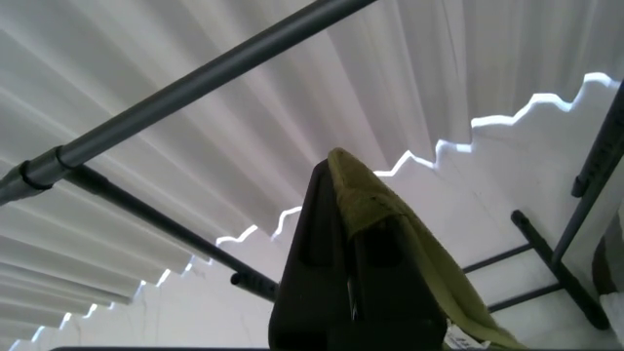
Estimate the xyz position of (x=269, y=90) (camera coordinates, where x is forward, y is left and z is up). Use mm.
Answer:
(1016, 135, 281)

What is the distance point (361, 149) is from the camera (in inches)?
52.33

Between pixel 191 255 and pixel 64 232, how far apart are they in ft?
1.82

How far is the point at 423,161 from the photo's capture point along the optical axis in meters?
1.42

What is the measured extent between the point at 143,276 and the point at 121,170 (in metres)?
0.77

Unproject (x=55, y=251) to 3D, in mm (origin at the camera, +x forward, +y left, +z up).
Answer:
(1319, 1091, -314)

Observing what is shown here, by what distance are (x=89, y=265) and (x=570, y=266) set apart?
1949 millimetres

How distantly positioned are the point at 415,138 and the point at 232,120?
75.5 centimetres

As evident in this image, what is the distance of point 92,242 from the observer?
134.3 cm

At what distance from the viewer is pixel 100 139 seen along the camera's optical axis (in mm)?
330

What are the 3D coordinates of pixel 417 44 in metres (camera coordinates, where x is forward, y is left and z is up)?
(1.009, -0.342, 0.428)

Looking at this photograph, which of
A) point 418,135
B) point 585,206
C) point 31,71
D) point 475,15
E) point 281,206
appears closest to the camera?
point 585,206

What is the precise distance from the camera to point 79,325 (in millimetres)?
1759

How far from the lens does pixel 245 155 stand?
1211 mm

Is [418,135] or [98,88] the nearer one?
[98,88]

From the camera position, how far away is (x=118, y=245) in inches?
54.52

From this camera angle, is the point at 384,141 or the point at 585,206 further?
the point at 384,141

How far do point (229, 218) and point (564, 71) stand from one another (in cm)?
151.5

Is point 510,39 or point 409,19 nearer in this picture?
point 409,19

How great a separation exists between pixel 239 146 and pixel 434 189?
827 millimetres

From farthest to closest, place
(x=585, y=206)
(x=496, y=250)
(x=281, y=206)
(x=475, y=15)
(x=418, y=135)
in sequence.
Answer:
(x=281, y=206) > (x=418, y=135) > (x=496, y=250) > (x=475, y=15) > (x=585, y=206)

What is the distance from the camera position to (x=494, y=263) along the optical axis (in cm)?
110.6

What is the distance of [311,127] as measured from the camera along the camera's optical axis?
1.18 metres
